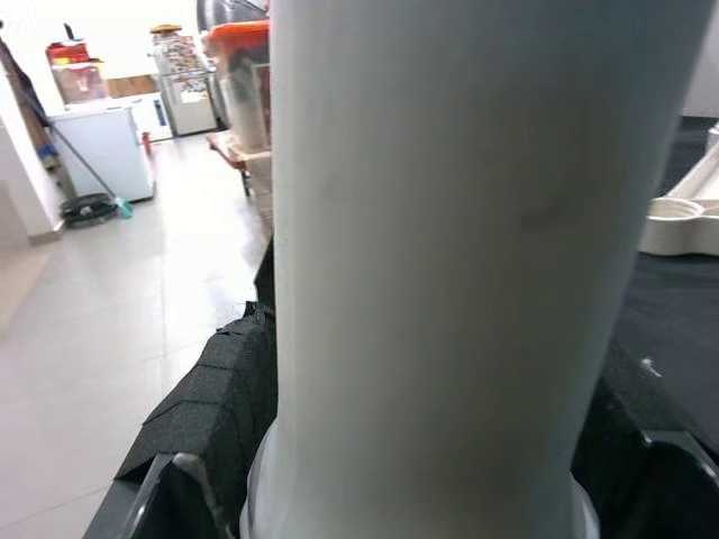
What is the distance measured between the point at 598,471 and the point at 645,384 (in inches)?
0.57

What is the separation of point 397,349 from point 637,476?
1.48 inches

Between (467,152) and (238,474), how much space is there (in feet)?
0.18

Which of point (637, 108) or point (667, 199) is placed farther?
point (667, 199)

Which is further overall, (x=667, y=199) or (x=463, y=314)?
(x=667, y=199)

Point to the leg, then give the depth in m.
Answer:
(472,271), 0.052 m

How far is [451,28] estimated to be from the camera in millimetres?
46

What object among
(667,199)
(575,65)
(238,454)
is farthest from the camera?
(667,199)

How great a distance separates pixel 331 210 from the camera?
0.181 ft

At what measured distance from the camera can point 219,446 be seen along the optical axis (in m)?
0.06

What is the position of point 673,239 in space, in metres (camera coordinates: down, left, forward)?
(-0.026, -0.269, 0.401)

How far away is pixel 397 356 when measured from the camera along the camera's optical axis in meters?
0.06

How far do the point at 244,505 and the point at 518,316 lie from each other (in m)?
0.05

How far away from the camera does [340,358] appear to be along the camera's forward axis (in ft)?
0.20

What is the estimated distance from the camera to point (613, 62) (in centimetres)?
4.6

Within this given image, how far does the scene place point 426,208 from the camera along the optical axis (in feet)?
0.17

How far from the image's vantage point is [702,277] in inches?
14.32

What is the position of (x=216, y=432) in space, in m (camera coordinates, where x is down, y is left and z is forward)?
(0.022, 0.020, 0.062)
